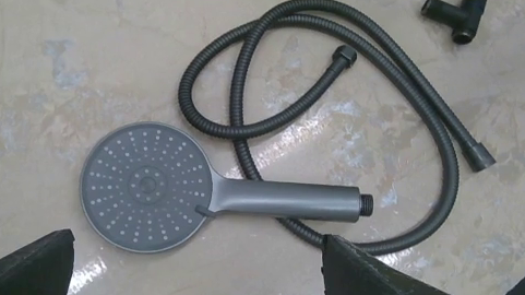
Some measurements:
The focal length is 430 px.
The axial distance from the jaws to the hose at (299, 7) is 34 cm.
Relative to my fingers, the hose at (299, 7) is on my right.
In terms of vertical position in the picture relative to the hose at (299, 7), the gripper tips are further down.
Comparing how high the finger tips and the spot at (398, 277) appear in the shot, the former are higher.
